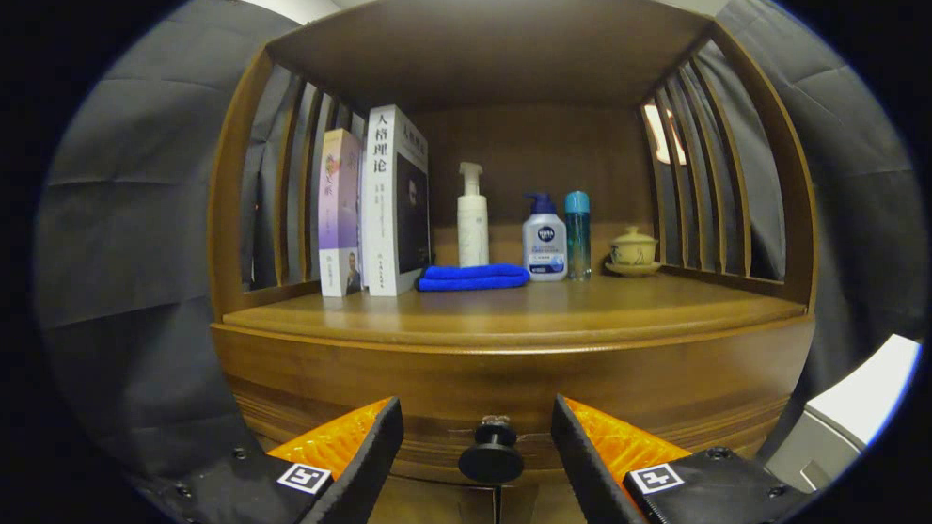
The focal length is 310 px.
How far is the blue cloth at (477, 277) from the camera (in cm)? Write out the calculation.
Actual span ~ 13.2 cm
Opposite edges: (418, 279), (528, 276)
Span in the image = sqrt((528 - 418)**2 + (279 - 276)**2) = 110 px
Distance = focal length * actual span / span in the image = 310 * 13.2 / 110 = 37.2 cm
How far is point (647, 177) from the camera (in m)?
0.480
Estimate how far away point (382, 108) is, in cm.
31.3
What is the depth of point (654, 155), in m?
0.444
